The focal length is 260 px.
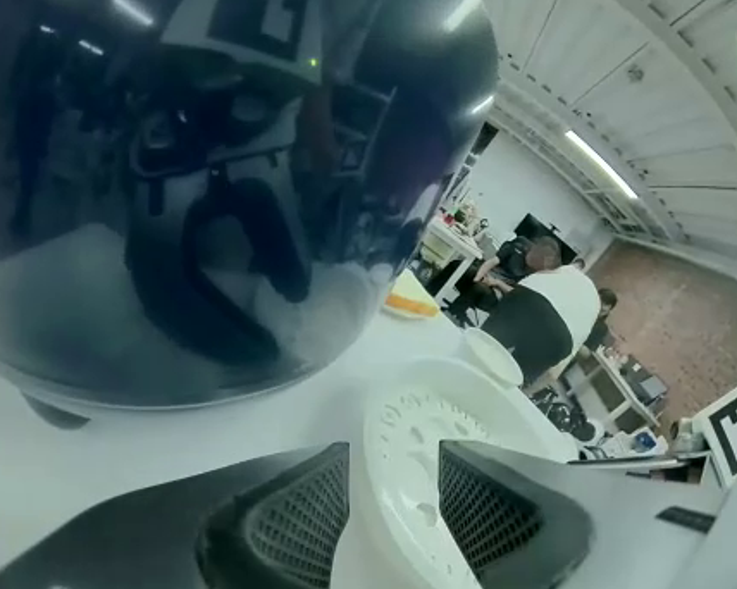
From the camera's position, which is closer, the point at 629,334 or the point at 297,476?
the point at 297,476

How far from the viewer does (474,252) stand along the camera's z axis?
1.758m

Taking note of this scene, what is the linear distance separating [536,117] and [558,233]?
6.668 ft

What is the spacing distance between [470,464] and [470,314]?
2.265m

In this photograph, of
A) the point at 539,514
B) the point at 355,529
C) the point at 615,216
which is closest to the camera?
the point at 539,514

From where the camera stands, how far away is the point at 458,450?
0.088 metres

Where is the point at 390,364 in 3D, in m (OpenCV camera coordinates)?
(0.022, 0.074, 0.270)

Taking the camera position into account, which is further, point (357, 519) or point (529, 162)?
point (529, 162)

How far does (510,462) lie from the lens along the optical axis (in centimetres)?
7.2

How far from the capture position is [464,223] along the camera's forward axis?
267.2 cm

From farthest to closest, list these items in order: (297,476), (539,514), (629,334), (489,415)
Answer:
(629,334), (489,415), (297,476), (539,514)

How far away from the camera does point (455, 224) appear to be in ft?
7.692

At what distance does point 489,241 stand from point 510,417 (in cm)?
455.9

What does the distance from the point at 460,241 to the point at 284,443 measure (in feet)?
6.061

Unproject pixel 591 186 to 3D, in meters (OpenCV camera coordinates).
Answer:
(3.655, -1.894, 3.325)

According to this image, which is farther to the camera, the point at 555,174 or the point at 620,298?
the point at 555,174

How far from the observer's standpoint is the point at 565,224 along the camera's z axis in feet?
12.673

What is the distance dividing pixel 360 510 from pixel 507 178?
5032mm

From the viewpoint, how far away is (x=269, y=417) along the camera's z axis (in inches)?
6.06

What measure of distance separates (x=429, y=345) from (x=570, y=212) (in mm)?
5121

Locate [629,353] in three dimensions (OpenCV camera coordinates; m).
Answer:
(3.179, 0.675, 2.241)

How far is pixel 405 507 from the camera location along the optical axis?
0.452ft

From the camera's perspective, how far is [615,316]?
2.771m
